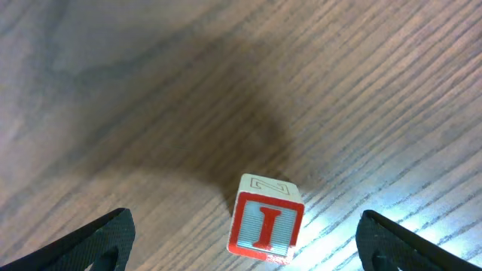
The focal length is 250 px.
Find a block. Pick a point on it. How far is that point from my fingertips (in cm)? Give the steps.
Where the fingertips would meet: pixel (240, 222), depth ≈ 9.5 cm
Block: pixel (268, 206), depth ≈ 10.5 cm
Forward = object depth − fingertip depth = 10.5 − 9.5 = 1.0 cm
Right of the fingertips ≈ 1.2 cm
Down from the fingertips ≈ -0.3 cm
Total distance = √(forward² + right² + down²) = √(1.0² + 1.2² + (-0.3)²) = 1.6 cm
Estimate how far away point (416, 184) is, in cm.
13.1
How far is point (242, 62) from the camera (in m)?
0.13
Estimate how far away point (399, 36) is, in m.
0.12
